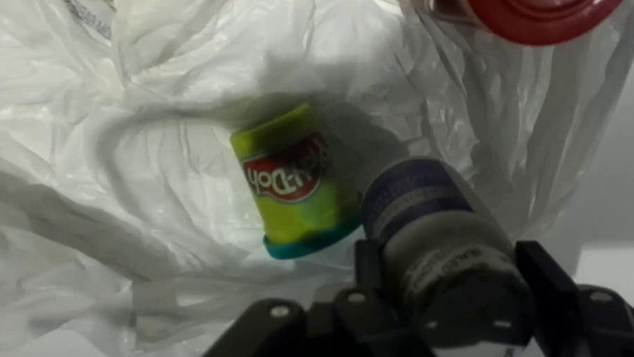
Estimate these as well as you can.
(1) How far is the spot at pixel [347, 169] from me, looking through this camera? Roughly is fine.
Solution: 223 mm
(2) Tell me the distance from the viewpoint to the spot at pixel [311, 152]. Roughly is fine.
Solution: 208 mm
(3) Give me the depth of the spot at pixel [389, 137]. Roughly is fine.
Solution: 238 mm
(4) So how far away from us is the spot at pixel [101, 109] in this picture? Roughly is fine.
Solution: 236 mm
(5) How much distance separates the camera from the spot at pixel [239, 63]? Roughly is fine.
Solution: 224 mm
(6) For my depth test, please say which of the spot at pixel [253, 333] and the spot at pixel [131, 93] is the farther object.
Solution: the spot at pixel [131, 93]
(7) I need the actual distance from the spot at pixel [131, 93] to the spot at pixel [311, 152], not the on-screen one. Roughly is fine.
Solution: 84 mm
(8) how far is it the spot at pixel [101, 109] to the spot at pixel [389, 137]
Roughly is fine.
Solution: 130 mm
